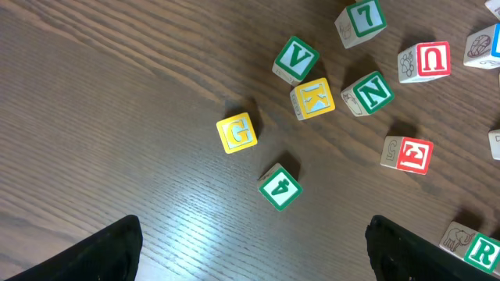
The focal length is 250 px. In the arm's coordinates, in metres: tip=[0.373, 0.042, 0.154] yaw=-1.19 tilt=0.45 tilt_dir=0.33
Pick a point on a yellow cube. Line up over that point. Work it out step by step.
Yellow cube: at (235, 128)
Spot straight below the gripper: (246, 173)
Error right in the picture ≈ -0.011 m
Error up in the picture ≈ 0.043 m
Picture right, in the arm's axes = (cos(yaw), sin(yaw)) = (cos(-1.19), sin(-1.19)) = (0.372, -0.928)
Picture up, in the arm's axes = (-sin(yaw), cos(yaw)) = (0.928, 0.372)
Move = error right × picture right + error up × picture up = -0.011 × (0.372, -0.928) + 0.043 × (0.928, 0.372) = (0.036, 0.026) m
Target = tip + move = (0.373, 0.042) + (0.036, 0.026) = (0.409, 0.068) m
Distance to move = √(0.036² + 0.026²) = 0.044 m
Lined up before moving (within 0.02 m)? 0.044 ≥ 0.02, so no
